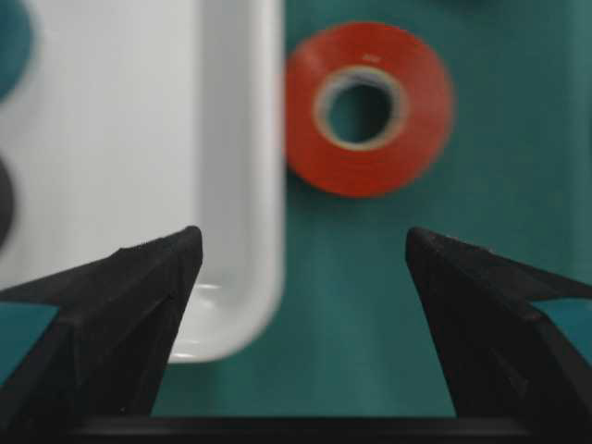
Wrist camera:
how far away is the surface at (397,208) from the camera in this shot Estimated at 0.26 m.
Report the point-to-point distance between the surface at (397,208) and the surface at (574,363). About 0.18 m apart.
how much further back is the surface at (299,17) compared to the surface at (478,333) Depth difference is 0.15 m.
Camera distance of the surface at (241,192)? I'd estimate 0.24 m.
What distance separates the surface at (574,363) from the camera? Maybe 0.09 m.
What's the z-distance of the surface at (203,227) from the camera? The surface at (203,227) sits about 0.26 m away.
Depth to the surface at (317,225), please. Somewhere near 0.26 m.
